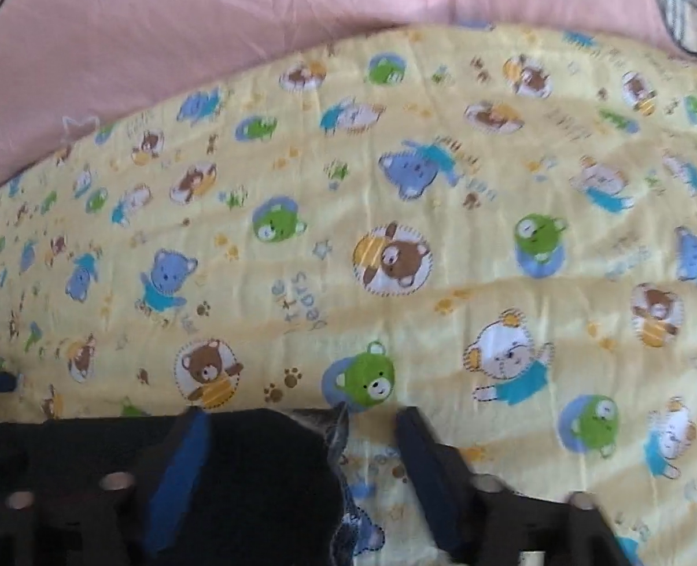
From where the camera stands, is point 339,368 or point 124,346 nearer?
point 339,368

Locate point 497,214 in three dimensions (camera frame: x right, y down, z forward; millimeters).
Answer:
(62, -29, 137)

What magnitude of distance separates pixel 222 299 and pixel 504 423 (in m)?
0.12

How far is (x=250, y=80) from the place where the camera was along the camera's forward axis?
20.5cm

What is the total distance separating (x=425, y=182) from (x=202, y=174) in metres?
0.12

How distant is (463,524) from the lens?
2.65 inches

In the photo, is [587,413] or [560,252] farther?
[560,252]

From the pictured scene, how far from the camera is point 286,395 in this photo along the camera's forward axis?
0.413 feet

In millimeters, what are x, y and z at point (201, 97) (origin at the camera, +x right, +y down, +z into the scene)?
(-98, -135, 211)

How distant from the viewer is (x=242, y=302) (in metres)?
0.14

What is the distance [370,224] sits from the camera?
0.482 ft

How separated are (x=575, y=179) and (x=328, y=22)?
0.18 meters

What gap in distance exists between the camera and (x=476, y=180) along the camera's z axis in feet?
0.47

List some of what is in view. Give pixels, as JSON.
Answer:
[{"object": "pink duvet", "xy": [247, 14]}]

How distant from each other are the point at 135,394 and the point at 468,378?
0.469ft

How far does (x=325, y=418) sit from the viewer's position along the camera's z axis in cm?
11.3

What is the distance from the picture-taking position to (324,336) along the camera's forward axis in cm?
13.2
